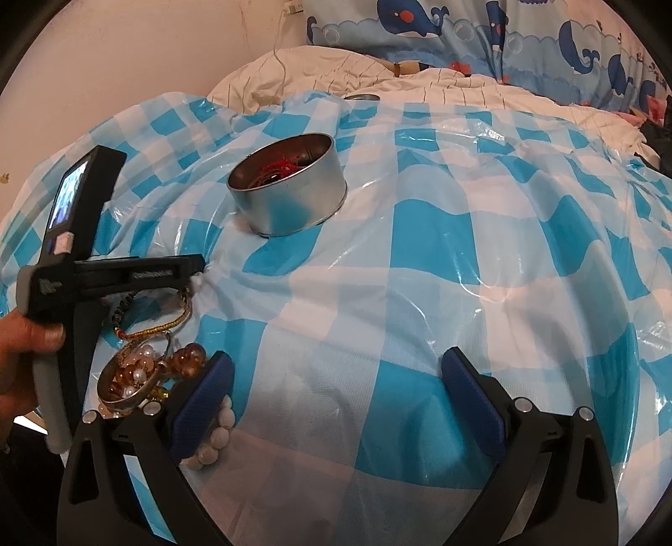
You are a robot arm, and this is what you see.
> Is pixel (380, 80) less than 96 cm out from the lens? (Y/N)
Y.
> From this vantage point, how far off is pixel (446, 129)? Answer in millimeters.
292
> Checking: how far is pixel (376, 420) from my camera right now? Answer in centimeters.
8.4
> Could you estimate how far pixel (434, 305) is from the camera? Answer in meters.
0.122
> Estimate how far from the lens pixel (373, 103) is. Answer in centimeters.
47.6
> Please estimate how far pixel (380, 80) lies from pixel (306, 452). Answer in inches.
36.2
